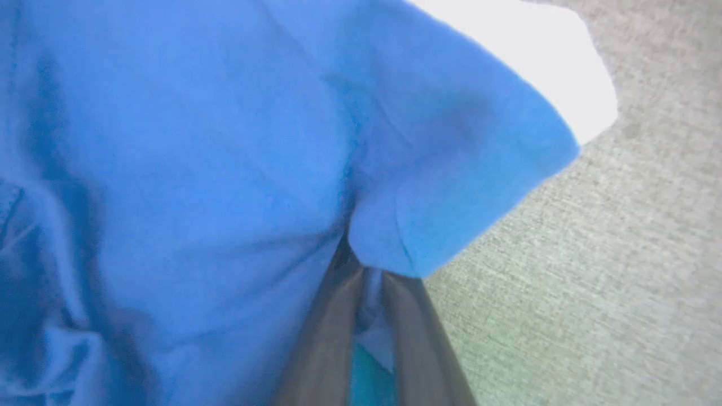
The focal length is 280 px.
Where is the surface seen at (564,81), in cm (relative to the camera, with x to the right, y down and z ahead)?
(6.9, -4.1, 9.3)

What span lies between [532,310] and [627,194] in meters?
0.05

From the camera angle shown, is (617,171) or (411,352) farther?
(617,171)

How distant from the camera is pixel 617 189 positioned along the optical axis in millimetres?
90

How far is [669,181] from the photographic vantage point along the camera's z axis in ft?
0.29

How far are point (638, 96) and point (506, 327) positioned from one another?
0.296ft

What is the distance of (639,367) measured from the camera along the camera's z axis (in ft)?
0.29

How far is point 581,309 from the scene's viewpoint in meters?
0.09

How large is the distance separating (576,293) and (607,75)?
0.244 feet

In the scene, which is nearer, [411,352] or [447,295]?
[411,352]

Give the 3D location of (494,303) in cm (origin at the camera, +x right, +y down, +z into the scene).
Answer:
(4.5, 3.5, 9.4)

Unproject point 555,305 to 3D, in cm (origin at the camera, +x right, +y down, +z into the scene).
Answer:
(6.5, 3.5, 9.2)

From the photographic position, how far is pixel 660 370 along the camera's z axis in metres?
0.09

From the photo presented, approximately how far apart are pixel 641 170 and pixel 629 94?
0.03 meters

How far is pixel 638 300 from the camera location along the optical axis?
0.291 feet

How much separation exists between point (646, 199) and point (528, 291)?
1.93 inches

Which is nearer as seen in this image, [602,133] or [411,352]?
[411,352]

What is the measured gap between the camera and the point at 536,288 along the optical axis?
3.65 inches

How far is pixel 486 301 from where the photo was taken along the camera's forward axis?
0.311 feet

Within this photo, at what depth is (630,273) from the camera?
89 mm
